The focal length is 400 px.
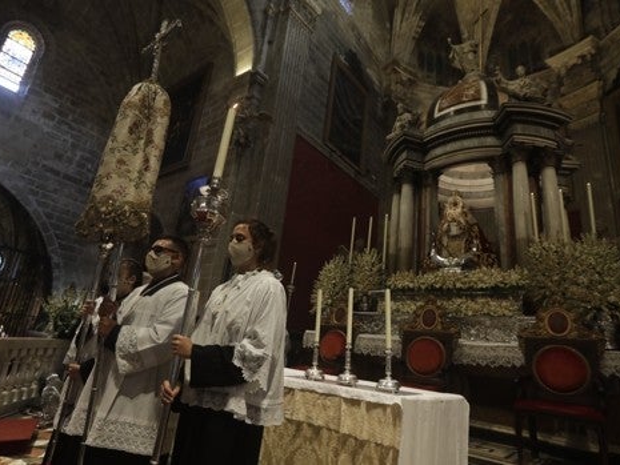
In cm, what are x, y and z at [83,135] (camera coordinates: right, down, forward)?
(-696, -298, 1185)

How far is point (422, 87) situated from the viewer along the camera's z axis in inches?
509

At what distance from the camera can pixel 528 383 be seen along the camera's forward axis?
4092 millimetres

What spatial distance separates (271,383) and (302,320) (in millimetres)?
6380

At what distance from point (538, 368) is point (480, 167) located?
3941mm

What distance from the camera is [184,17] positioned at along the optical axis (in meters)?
11.0

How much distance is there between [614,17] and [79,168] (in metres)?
14.8

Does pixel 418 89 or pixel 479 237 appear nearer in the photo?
pixel 479 237

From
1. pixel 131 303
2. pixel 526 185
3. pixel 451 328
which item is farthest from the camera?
pixel 526 185

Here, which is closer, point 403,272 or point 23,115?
point 403,272

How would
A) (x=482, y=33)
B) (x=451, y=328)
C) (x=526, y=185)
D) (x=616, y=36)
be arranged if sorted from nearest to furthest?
(x=451, y=328) → (x=526, y=185) → (x=616, y=36) → (x=482, y=33)

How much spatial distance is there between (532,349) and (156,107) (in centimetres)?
407

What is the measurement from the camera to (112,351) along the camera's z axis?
198 cm

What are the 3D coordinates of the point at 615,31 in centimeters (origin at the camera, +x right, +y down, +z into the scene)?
(718, -475, 962)

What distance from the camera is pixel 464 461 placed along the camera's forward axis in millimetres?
2384

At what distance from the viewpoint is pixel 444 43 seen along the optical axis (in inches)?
555

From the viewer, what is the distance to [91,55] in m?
12.1

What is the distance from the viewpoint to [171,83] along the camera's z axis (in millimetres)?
11709

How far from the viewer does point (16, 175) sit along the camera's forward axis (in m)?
10.3

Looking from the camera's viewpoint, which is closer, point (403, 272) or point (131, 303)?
point (131, 303)

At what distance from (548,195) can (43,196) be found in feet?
39.3

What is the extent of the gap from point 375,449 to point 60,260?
1151 centimetres

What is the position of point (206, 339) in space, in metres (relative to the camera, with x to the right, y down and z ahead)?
(-0.49, 0.50, 1.84)
